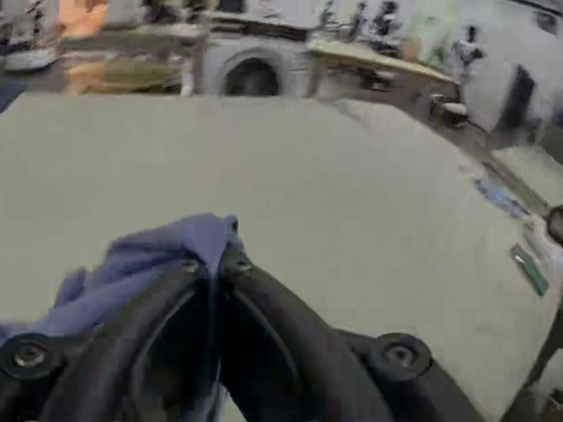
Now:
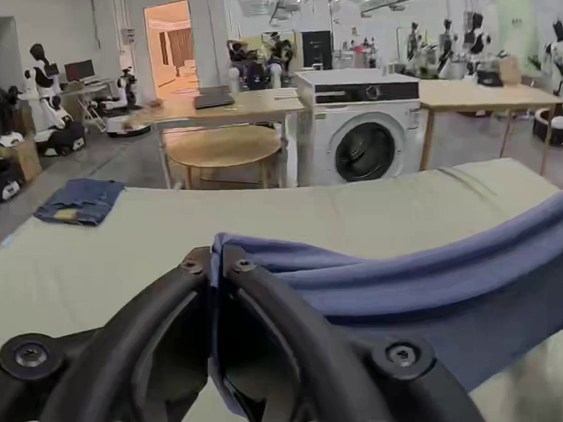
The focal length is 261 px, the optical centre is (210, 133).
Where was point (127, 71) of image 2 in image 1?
[36, 4]
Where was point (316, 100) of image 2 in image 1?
[211, 30]
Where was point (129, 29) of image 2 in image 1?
out of view
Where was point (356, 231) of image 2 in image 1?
[232, 126]
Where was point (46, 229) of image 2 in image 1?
out of view
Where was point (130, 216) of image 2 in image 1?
[25, 109]
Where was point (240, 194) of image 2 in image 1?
[129, 97]
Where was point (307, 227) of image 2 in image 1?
[187, 120]
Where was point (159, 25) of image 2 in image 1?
out of view
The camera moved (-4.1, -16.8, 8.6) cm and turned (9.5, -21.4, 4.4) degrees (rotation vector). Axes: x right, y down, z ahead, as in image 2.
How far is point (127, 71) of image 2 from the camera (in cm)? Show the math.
Match in image 1: (36, 4)
Lens distortion: too large to triangulate
Estimated depth ≈ 351.1 cm
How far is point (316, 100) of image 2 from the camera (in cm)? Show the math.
Match in image 1: (211, 30)
Lens distortion: too large to triangulate
Estimated depth ≈ 111.8 cm
